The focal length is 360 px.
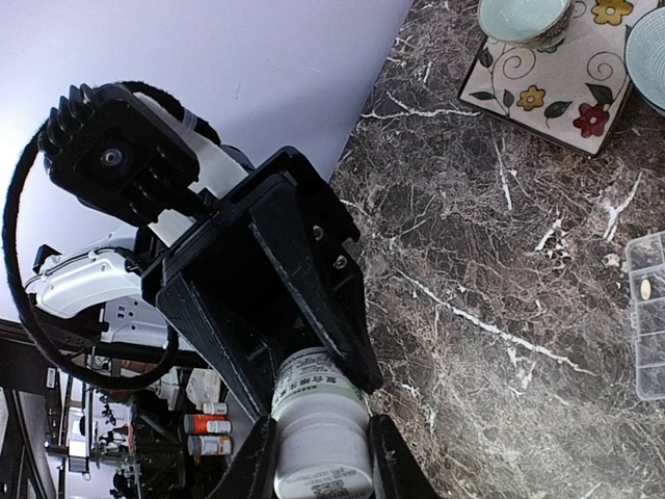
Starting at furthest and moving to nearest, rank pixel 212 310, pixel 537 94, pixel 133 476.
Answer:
pixel 133 476
pixel 537 94
pixel 212 310

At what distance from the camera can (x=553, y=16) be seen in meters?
0.264

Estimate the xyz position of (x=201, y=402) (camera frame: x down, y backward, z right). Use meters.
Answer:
(0.427, -0.898, -0.341)

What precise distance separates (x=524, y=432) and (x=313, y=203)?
293 mm

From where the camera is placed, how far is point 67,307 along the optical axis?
12.49 inches

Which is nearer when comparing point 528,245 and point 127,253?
point 127,253

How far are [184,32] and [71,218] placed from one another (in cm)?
37.9

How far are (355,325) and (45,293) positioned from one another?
35.3 centimetres

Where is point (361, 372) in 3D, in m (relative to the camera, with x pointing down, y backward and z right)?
(0.037, -0.104, 0.012)

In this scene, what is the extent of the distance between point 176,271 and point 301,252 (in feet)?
0.188

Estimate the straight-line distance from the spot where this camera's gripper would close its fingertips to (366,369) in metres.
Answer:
0.023

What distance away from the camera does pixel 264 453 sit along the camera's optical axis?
7.4 centimetres

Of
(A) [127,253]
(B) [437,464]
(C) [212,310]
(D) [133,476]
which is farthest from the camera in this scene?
(D) [133,476]

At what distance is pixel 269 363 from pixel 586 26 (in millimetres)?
433

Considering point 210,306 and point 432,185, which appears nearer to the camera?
point 210,306

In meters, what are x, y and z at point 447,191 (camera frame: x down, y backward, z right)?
(-0.072, -0.415, 0.153)

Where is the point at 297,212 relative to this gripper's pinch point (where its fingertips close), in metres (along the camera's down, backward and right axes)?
(-0.066, -0.036, -0.009)

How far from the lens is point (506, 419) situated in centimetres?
28.7

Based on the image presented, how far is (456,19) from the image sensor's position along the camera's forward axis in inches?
17.23

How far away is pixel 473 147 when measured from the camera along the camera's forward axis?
0.389 metres

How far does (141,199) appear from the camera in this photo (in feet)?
0.365

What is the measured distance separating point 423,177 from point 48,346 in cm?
44.2

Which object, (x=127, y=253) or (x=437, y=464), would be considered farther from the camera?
(x=437, y=464)

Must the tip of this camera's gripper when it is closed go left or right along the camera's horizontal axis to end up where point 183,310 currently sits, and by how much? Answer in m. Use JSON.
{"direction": "left", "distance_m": 0.055}

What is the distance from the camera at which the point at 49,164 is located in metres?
0.083

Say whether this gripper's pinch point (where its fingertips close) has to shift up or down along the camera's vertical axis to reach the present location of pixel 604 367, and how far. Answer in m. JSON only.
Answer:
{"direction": "down", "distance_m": 0.046}

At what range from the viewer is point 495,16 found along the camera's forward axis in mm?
304
